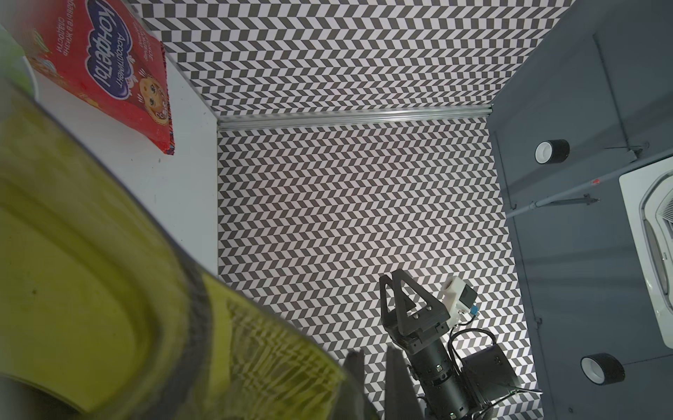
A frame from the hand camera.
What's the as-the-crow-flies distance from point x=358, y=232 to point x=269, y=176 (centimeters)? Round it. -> They're about 35 cm apart.
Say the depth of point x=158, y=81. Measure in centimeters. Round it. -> Looks like 46 cm.
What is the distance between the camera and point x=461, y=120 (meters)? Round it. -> The depth is 0.87 m.
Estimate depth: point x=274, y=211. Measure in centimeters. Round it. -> Estimated at 78 cm.
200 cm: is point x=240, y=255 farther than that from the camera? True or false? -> false
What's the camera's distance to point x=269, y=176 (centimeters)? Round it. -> 80 cm or so.
